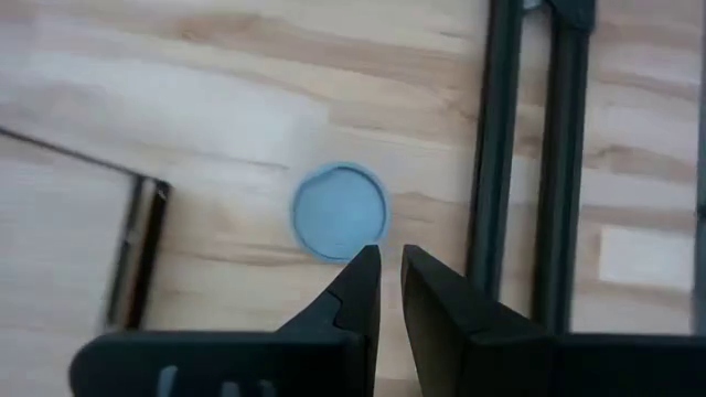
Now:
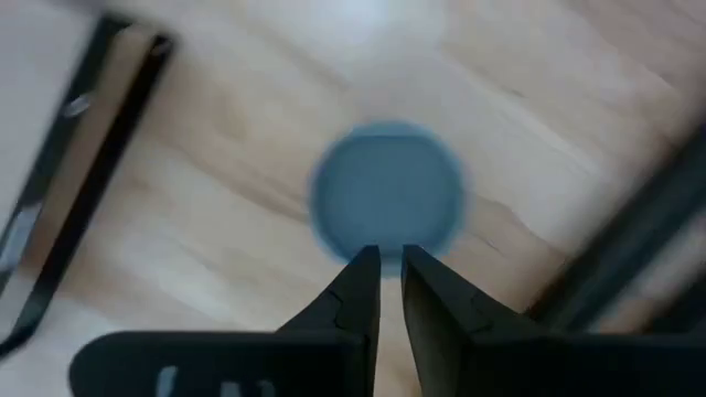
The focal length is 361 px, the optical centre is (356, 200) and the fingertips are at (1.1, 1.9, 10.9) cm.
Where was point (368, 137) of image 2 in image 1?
[312, 181]
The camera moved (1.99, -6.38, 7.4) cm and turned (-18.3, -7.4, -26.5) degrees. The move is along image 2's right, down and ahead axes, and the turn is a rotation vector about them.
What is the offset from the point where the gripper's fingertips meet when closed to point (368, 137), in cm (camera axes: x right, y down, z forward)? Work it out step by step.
Same point in image 1: (312, 181)
Lens distortion: small
With the camera's turn undone = (312, 181) rotated by (18.3, 7.4, 26.5) degrees = (398, 55)
Shift in y = 55 − 137 = -82 px
Pixels from centre = 55 − 200 = -145 px
Depth = (focal length × move down − pixels from centre × move ahead) ÷ shift = (361 × (-6.38) − (-145) × 7.4) ÷ (-82) = (-2303.18 − (-1073)) ÷ (-82) = -1230.18 ÷ (-82) = 15.0 cm
Right of the camera = (x − centre x) × depth ÷ focal length = (368 − 356) × 15.0 ÷ 361 = 0.5 cm
Down from the camera = (y − centre y) × depth ÷ focal length = (137 − 200) × 15.0 ÷ 361 = -2.6 cm
From the fingertips = (right, down, depth) − fingertips = (0.5, -2.6, 15.0) − (1.1, 1.9, 10.9) = (-0.6, -4.5, 4.1) cm
Is that point where the fingertips would close? no
